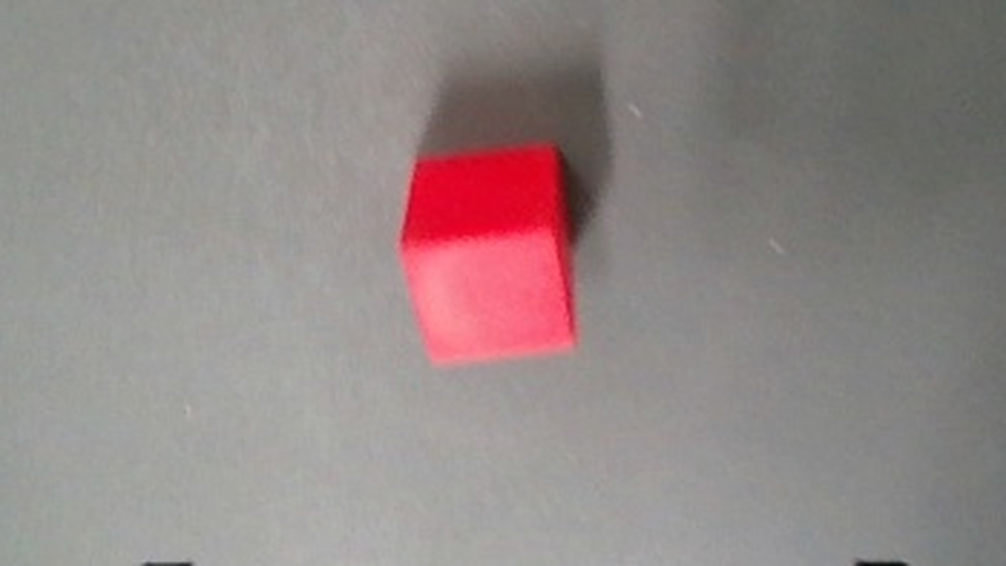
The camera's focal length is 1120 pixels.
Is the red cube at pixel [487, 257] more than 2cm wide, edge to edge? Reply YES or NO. YES
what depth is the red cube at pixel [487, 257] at 24.1cm
